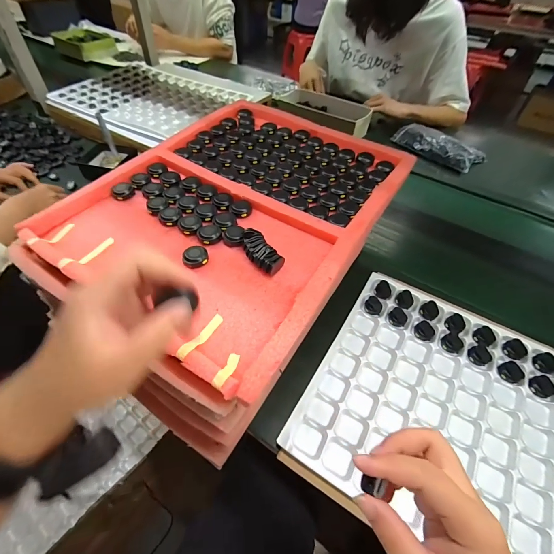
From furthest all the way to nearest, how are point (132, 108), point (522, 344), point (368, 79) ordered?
point (368, 79)
point (132, 108)
point (522, 344)

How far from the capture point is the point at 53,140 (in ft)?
2.79

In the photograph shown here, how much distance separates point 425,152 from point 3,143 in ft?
4.00

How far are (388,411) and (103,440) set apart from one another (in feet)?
1.21

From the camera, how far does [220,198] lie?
424mm

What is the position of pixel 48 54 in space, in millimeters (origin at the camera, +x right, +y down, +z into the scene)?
(-1103, -1069, 1447)

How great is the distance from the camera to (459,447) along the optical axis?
1.350 ft

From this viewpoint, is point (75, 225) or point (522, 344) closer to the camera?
point (75, 225)

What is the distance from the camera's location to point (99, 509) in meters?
0.56

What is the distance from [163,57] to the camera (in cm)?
138.2

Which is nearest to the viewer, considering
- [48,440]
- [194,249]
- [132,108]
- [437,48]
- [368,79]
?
[48,440]

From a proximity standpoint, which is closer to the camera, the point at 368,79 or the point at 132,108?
the point at 132,108

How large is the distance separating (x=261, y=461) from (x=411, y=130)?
1.00 m

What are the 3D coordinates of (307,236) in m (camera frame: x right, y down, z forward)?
(0.040, -0.052, 0.396)

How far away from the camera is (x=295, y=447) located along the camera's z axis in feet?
1.31

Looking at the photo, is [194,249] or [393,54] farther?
[393,54]

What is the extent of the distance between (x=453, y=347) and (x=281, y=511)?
1.285 feet

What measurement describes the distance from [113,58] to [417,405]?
66.24 inches

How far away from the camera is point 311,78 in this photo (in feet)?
3.45

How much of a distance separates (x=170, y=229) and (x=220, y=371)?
21.3 cm

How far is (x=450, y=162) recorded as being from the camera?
881 mm

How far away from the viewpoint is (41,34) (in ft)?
4.72

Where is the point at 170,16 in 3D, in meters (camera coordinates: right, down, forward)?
(-0.480, -1.170, 1.370)
